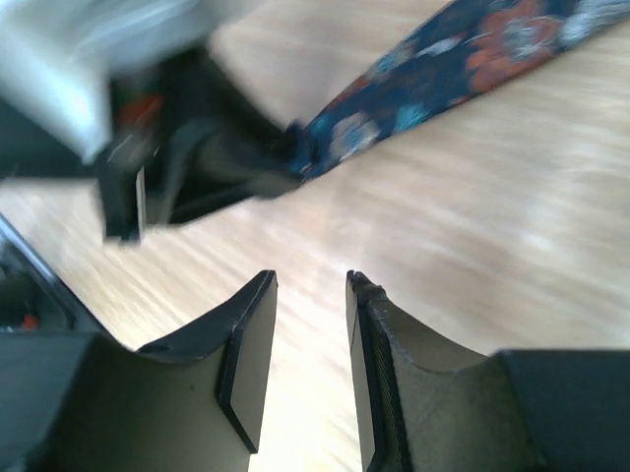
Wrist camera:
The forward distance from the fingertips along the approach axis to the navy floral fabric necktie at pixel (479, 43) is 8.8 centimeters.
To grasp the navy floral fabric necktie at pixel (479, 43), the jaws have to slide right.
